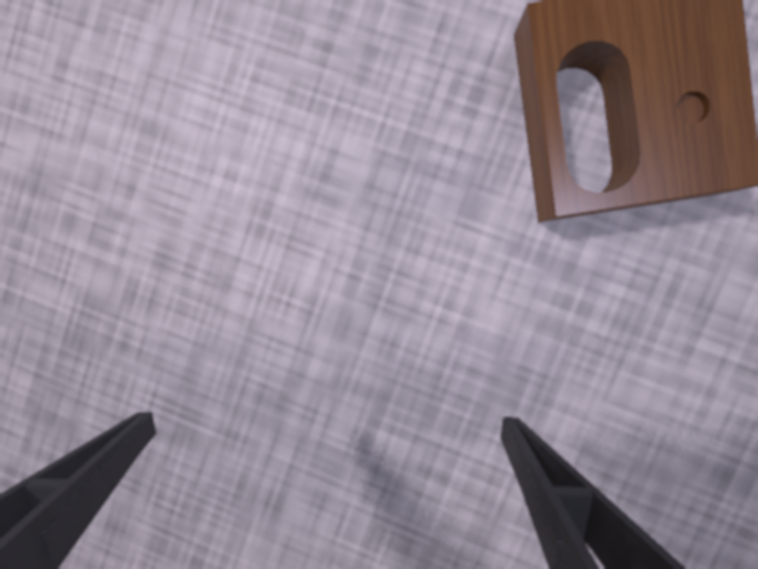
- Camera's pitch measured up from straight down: 6°
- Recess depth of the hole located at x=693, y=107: 3 mm
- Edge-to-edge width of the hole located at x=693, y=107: 12 mm
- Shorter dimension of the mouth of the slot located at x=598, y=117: 27 mm
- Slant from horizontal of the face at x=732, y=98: 0°
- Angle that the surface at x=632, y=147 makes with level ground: 88°
